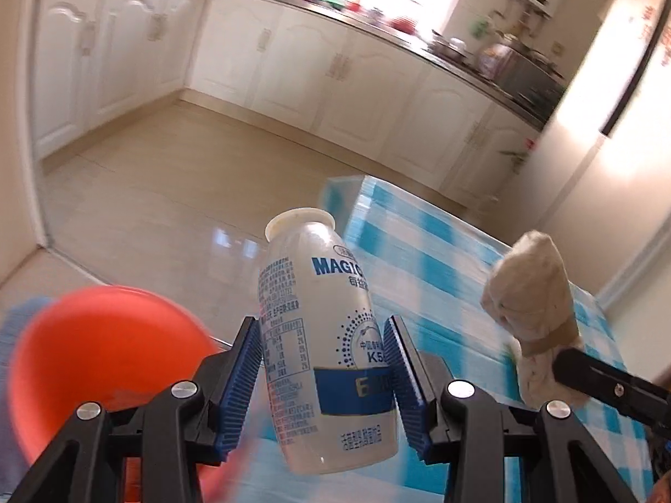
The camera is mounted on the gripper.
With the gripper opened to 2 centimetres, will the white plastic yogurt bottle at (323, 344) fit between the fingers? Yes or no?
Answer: No.
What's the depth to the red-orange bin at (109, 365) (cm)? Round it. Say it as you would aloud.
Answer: Thirty centimetres.
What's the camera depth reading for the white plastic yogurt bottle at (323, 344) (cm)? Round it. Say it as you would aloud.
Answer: Ten centimetres.
